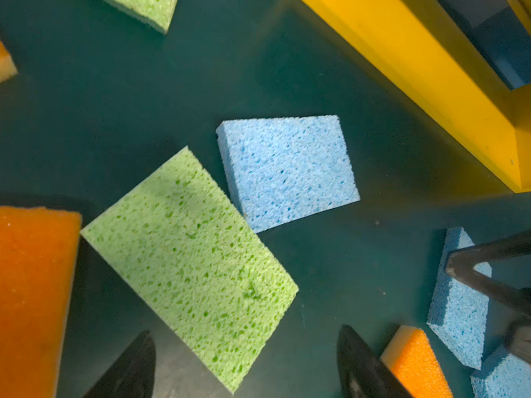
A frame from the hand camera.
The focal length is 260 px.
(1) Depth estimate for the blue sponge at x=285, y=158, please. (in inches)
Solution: About 7.7 inches
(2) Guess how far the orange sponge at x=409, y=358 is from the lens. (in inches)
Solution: About 8.5 inches
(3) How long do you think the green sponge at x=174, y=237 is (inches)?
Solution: About 4.5 inches
